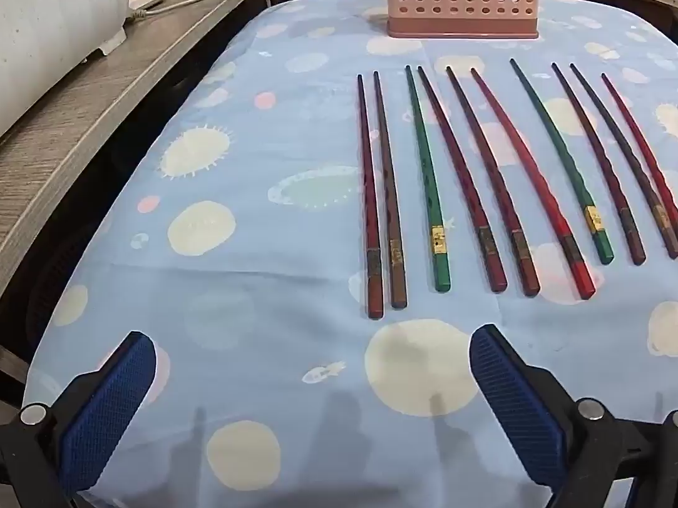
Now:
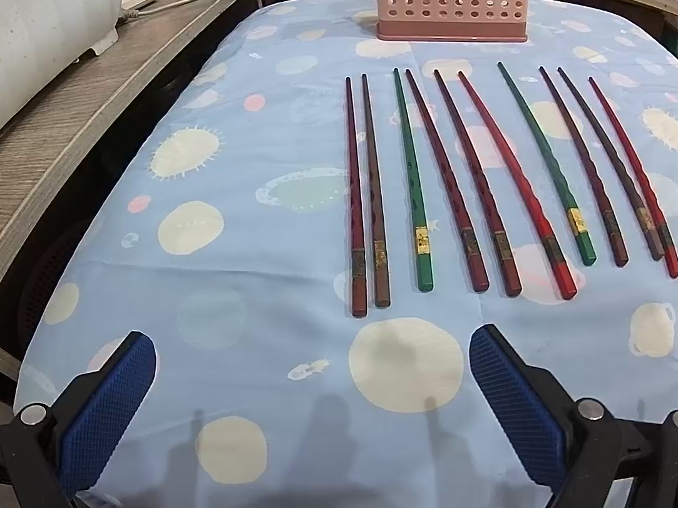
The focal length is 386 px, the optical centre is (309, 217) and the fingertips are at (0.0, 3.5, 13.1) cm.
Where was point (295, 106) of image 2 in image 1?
[306, 104]
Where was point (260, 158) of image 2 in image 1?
[271, 157]
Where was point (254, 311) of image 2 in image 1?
[265, 311]
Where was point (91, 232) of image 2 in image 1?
[100, 233]
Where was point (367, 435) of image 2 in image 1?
[380, 436]
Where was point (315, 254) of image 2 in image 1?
[328, 254]
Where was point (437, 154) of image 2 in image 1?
[452, 151]
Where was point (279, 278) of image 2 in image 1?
[291, 278]
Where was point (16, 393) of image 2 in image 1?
[24, 396]
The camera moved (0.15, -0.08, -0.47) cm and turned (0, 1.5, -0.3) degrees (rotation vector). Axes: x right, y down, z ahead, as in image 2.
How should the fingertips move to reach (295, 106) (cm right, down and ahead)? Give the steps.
In image 1: (306, 104)
Lens distortion: small
Corrected for the turn = (306, 104) rotated by (0, -1.5, 0.3) degrees = (296, 104)
Shift in y = 104 - 106 = -2 px, too small to triangulate
Depth by eye ~ 32.8 cm
Right of the camera ~ -1.3 cm
Down from the camera ~ -9.7 cm
From the fingertips = (right, down, depth) - fingertips = (-1.3, -9.7, 32.8) - (0.0, 3.5, 13.1) = (-1.3, -13.2, 19.7) cm
Between the fingers? no
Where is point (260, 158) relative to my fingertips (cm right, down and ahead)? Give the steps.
In image 1: (271, 157)
Lens distortion: small
Corrected for the turn = (271, 157) rotated by (0, -1.5, 0.3) degrees = (261, 157)
Shift in x = 261 - 260 = 1 px, too small to triangulate
Depth by eye ~ 28.7 cm
Right of the camera = (x - centre x) * depth / focal length = (260 - 309) * 28.7 / 386 = -3.6 cm
Down from the camera = (y - centre y) * depth / focal length = (158 - 217) * 28.7 / 386 = -4.4 cm
From the fingertips = (right, down, depth) - fingertips = (-3.6, -4.4, 28.7) - (0.0, 3.5, 13.1) = (-3.6, -7.9, 15.6) cm
Between the fingers? no
